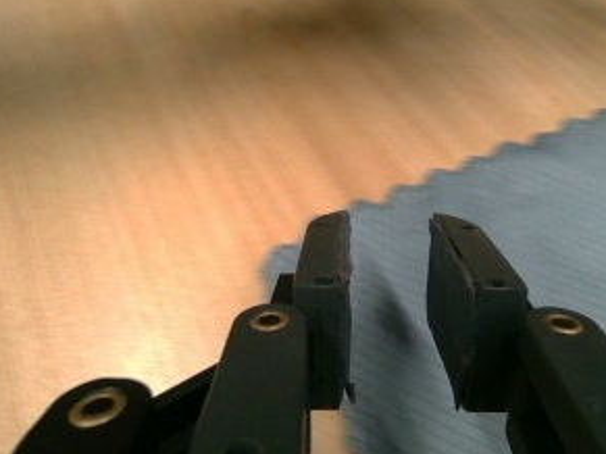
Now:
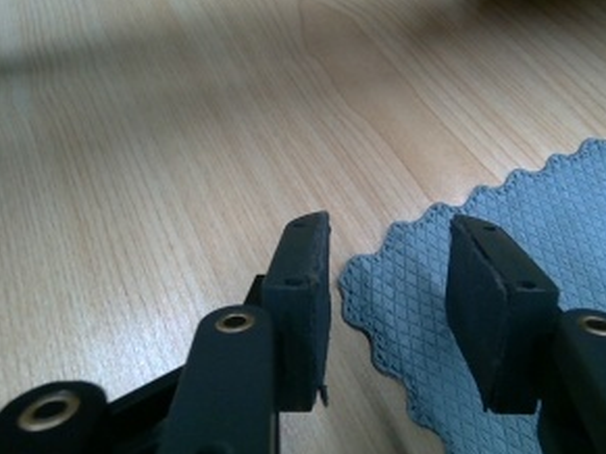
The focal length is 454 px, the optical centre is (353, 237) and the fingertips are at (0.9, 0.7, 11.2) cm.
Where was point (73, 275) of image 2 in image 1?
[11, 276]
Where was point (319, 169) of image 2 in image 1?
[249, 174]
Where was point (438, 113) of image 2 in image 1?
[364, 122]
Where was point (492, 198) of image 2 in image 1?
[409, 196]
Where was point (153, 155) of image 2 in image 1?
[92, 160]
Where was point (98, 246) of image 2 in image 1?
[36, 246]
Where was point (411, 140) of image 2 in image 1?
[336, 146]
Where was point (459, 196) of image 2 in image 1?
[377, 194]
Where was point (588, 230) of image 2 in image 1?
[498, 228]
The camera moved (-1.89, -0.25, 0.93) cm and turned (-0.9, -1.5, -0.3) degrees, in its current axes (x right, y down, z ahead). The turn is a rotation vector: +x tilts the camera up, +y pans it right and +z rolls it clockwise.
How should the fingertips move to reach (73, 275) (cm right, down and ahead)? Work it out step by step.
In image 1: (11, 276)
Lens distortion: small
With the camera's turn undone = (11, 276) rotated by (0.9, 1.5, 0.3) degrees = (29, 266)
Parallax in x = 29 − 73 = -44 px
Pixels from centre = 29 − 353 = -324 px
Depth = (focal length × move right − pixels from centre × move ahead) / parallax = (454 × (-1.89) − (-324) × 0.93) / (-44) = (-858.06 − (-301.32)) / (-44) = -556.74 / (-44) = 12.7 cm
Right of the camera = (x − centre x) × depth / focal length = (73 − 353) × 12.7 / 454 = -7.8 cm
Down from the camera = (y − centre y) × depth / focal length = (275 − 237) × 12.7 / 454 = 1.1 cm
Offset = (right, down, depth) − fingertips = (-7.8, 1.1, 12.7) − (0.9, 0.7, 11.2) = (-8.7, 0.4, 1.5) cm
If I closed now, would that point be between the fingertips? no
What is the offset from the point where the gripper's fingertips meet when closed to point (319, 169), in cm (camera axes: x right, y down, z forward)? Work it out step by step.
In image 1: (249, 174)
Lens distortion: small
With the camera's turn undone = (249, 174) rotated by (0.9, 1.5, 0.3) degrees = (262, 167)
Parallax in x = 262 − 319 = -57 px
Pixels from centre = 262 − 353 = -91 px
Depth = (focal length × move right − pixels from centre × move ahead) / parallax = (454 × (-1.89) − (-91) × 0.93) / (-57) = (-858.06 − (-84.63)) / (-57) = -773.43 / (-57) = 13.6 cm
Right of the camera = (x − centre x) × depth / focal length = (319 − 353) × 13.6 / 454 = -1.0 cm
Down from the camera = (y − centre y) × depth / focal length = (169 − 237) × 13.6 / 454 = -2.0 cm
Offset = (right, down, depth) − fingertips = (-1.0, -2.0, 13.6) − (0.9, 0.7, 11.2) = (-1.9, -2.7, 2.4) cm
If I closed now, would that point be between the fingertips? no
